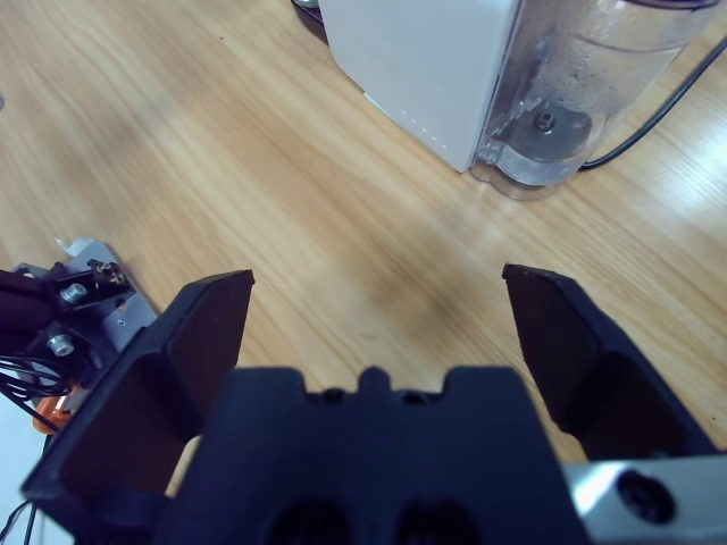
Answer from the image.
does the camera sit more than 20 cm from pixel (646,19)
no
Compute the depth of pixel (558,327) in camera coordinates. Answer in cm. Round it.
9 cm
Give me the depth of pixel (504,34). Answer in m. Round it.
0.16 m
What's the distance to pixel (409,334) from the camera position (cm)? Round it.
26 cm
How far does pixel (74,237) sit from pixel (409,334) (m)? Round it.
0.33 m
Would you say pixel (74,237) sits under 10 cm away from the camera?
no
